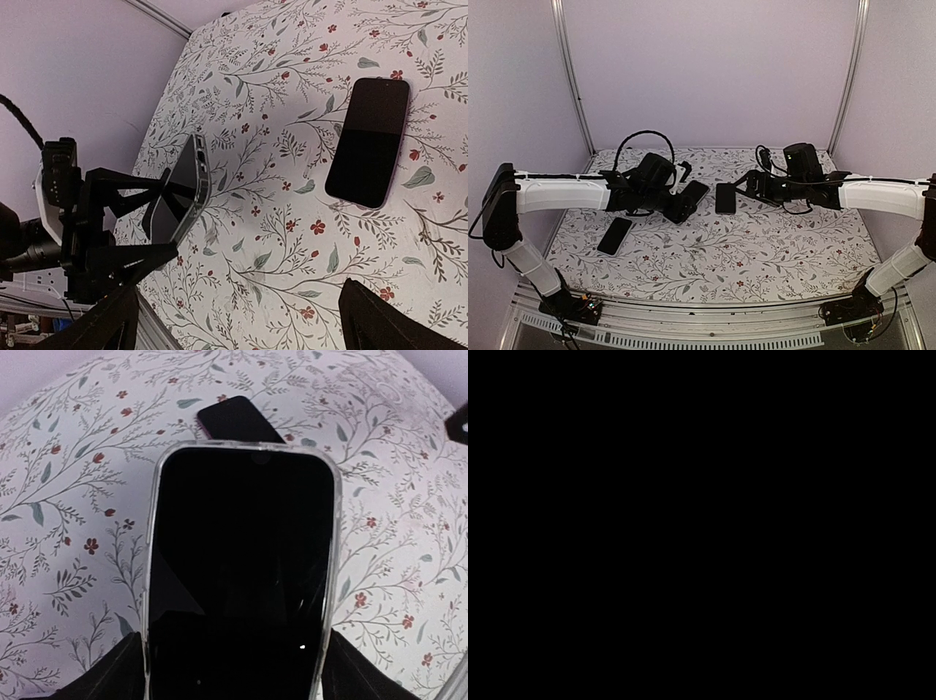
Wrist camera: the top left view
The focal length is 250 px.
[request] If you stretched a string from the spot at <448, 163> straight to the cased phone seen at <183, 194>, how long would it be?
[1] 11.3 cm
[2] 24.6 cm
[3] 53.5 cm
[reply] [2]
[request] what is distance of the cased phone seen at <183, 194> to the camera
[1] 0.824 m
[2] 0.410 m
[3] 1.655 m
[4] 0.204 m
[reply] [4]
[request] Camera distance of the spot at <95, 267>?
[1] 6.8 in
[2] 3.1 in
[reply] [1]
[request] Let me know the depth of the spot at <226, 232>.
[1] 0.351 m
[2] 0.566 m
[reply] [1]
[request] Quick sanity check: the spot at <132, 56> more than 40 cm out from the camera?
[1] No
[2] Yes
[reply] [2]
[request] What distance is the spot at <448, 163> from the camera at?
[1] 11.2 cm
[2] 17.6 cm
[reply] [2]
